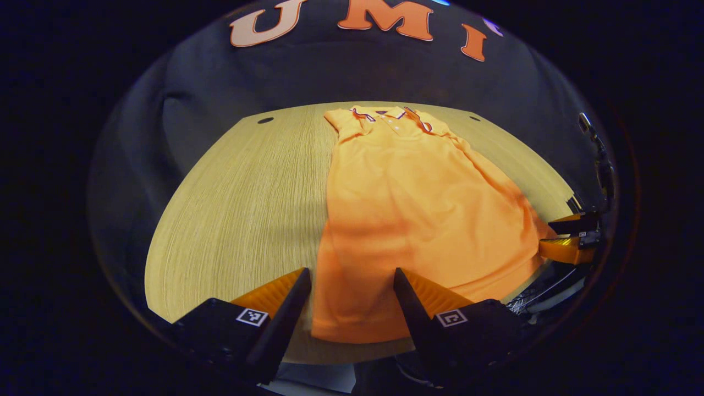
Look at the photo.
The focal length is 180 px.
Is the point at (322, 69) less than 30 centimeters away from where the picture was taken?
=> no
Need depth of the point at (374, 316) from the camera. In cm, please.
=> about 11.6 centimeters
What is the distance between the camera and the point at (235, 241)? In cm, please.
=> about 16.8 centimeters
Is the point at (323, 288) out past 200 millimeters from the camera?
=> no
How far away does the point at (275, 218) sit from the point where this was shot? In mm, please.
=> about 195 millimeters
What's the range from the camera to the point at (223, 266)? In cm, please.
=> about 14.3 centimeters
